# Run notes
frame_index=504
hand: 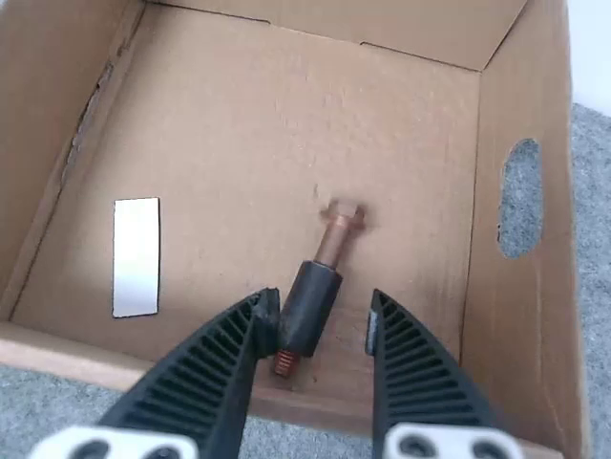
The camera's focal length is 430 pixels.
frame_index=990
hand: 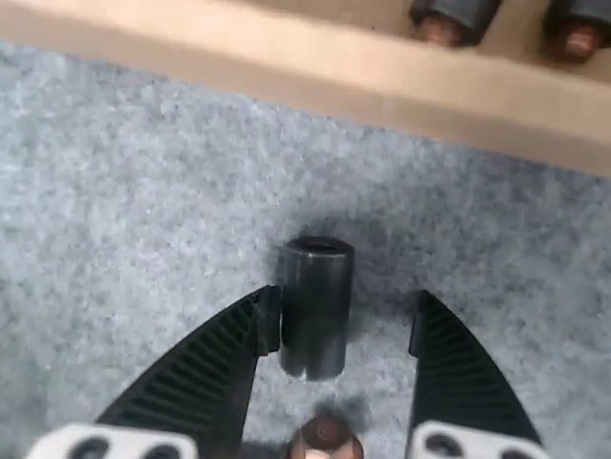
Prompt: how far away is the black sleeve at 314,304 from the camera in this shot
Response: 10.6 cm.

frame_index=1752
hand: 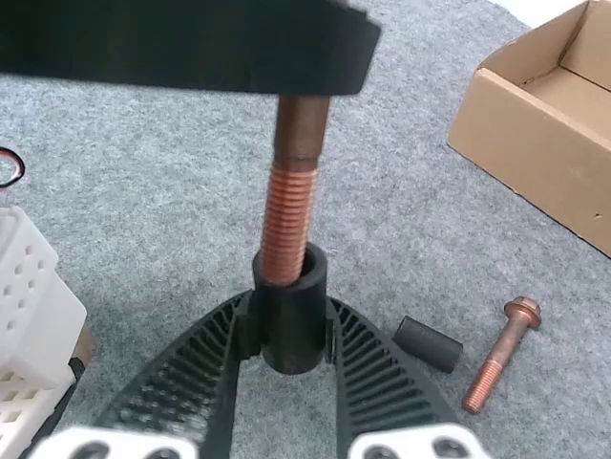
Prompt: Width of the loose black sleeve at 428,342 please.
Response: 1.7 cm.

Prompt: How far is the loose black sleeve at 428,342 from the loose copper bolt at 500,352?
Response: 4.2 cm.

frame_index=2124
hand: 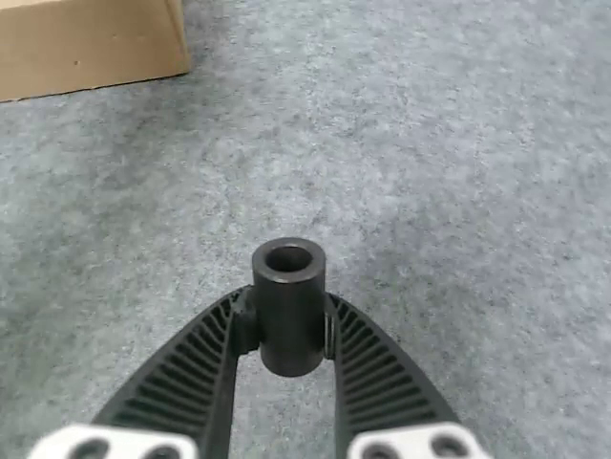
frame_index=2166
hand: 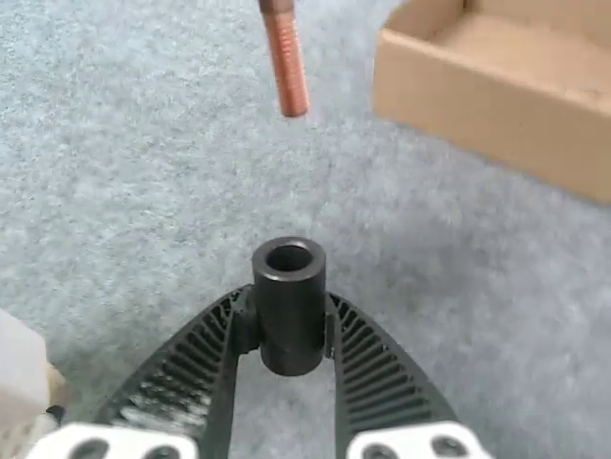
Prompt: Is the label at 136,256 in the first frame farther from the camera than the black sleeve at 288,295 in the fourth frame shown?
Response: Yes.

